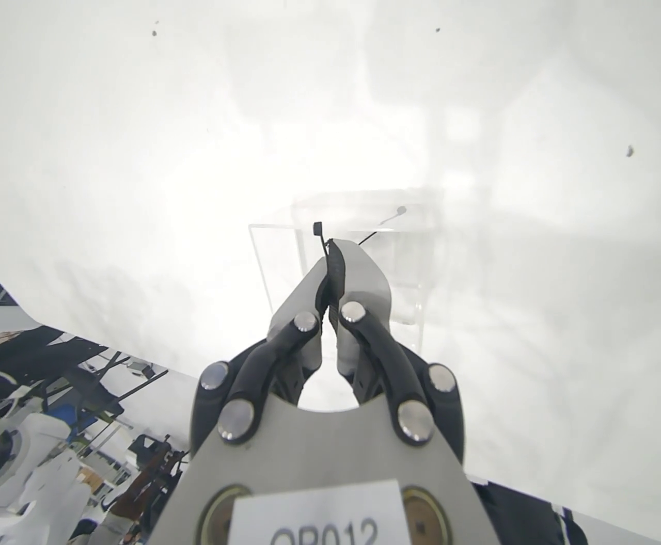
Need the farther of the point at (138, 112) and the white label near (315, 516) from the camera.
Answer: The point at (138, 112).
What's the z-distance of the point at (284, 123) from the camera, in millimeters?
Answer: 133 millimeters.
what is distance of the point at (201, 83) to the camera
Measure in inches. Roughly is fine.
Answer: 5 inches.
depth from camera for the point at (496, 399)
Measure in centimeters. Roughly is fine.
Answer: 18 centimeters.
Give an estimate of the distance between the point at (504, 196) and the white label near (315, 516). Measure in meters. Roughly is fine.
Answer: 0.14 meters.
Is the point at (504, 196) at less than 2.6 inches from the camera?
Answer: Nope.
